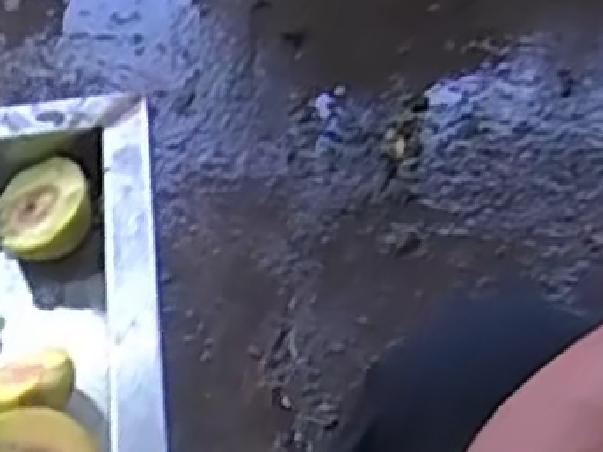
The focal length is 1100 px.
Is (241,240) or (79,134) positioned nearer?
(79,134)

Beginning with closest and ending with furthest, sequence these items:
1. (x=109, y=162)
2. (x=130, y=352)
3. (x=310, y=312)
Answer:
(x=130, y=352) < (x=109, y=162) < (x=310, y=312)

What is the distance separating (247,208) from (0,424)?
2.323 feet

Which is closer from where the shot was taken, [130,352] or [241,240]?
[130,352]

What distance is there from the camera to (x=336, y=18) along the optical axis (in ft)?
5.286

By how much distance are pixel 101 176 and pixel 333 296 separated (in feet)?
1.735

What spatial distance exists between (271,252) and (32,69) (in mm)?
453

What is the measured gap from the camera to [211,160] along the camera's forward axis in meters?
1.255

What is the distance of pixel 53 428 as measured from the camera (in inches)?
20.49

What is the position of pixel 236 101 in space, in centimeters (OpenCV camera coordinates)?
(-7.8, -14.7, 132.3)

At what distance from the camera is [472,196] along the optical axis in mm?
1195

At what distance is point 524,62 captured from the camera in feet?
4.281

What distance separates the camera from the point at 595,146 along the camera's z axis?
1229 mm

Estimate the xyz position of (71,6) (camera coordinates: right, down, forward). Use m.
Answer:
(-0.303, -0.289, 1.456)

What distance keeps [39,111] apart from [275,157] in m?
0.622

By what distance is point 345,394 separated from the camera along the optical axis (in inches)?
41.63

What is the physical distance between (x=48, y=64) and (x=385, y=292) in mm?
566

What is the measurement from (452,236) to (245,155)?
252 millimetres

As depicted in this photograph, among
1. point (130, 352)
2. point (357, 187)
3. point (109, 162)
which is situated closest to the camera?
point (130, 352)

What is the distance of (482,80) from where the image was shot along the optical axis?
128.3cm

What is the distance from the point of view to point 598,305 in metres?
1.132

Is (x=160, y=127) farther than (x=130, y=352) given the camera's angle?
Yes

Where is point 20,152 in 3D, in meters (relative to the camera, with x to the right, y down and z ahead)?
(-0.164, -0.043, 0.636)
